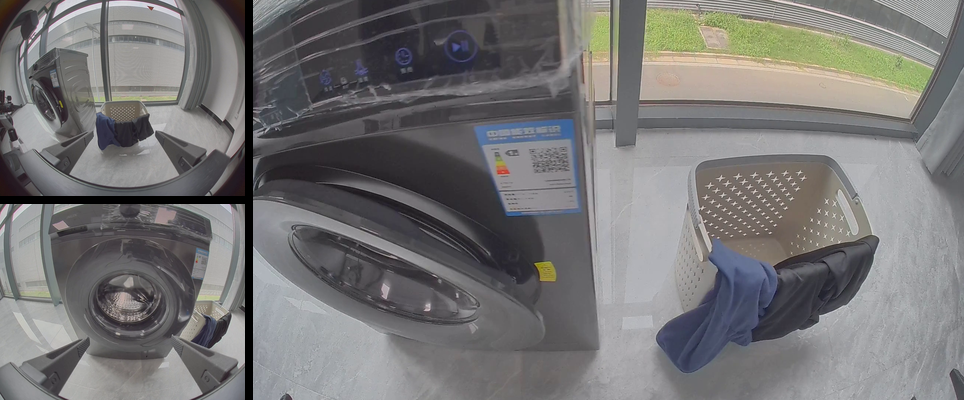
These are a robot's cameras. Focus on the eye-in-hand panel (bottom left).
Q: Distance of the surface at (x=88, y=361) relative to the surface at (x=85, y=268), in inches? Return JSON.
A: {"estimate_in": 25.1}
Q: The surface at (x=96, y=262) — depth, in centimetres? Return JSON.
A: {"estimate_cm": 22.8}
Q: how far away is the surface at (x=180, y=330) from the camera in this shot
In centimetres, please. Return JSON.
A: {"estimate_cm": 30.4}
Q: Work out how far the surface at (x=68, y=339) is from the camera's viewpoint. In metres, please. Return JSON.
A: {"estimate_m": 0.711}
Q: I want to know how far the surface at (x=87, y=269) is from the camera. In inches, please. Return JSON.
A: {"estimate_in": 9.5}
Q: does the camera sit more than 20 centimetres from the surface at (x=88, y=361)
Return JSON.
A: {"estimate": true}
